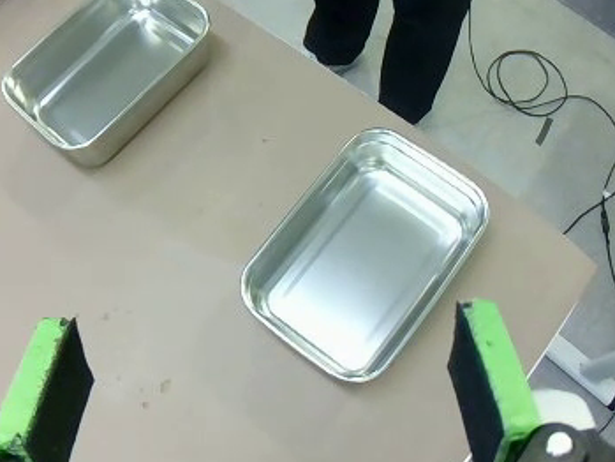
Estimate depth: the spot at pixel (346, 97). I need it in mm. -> about 580mm
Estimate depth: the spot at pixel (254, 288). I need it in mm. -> about 502mm
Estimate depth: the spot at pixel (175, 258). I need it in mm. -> about 530mm
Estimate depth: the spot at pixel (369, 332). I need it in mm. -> about 509mm
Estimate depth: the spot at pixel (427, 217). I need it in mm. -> about 538mm
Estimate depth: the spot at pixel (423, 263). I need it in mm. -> about 529mm
